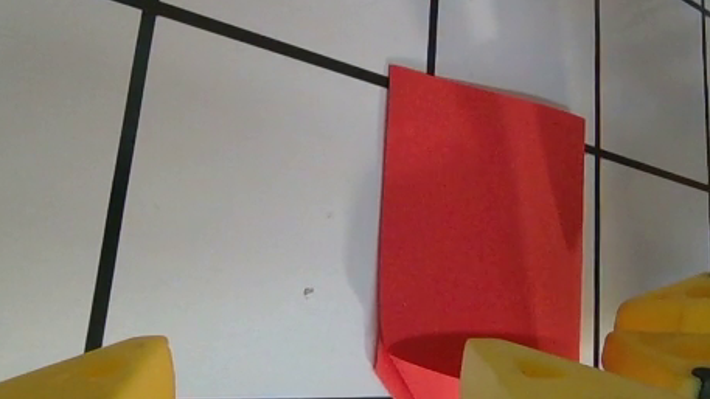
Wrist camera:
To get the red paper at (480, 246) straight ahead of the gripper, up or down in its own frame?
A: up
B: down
B

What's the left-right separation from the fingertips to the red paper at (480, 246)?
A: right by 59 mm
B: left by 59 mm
A

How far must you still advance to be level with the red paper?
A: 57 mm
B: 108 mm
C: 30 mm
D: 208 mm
B

